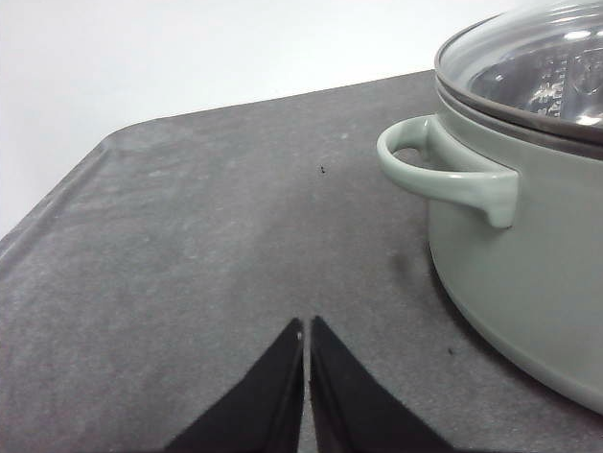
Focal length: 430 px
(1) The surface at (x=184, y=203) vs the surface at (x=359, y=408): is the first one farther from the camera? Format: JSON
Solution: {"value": true}
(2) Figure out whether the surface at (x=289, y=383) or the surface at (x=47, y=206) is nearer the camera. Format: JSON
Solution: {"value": "surface at (x=289, y=383)"}
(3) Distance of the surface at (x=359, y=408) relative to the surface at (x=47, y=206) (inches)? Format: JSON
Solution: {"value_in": 22.0}
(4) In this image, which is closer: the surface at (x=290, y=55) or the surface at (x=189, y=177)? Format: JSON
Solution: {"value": "surface at (x=189, y=177)"}
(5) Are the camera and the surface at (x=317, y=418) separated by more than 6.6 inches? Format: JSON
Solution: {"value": false}
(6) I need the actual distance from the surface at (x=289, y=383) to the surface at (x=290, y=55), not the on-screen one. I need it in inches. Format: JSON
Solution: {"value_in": 26.7}
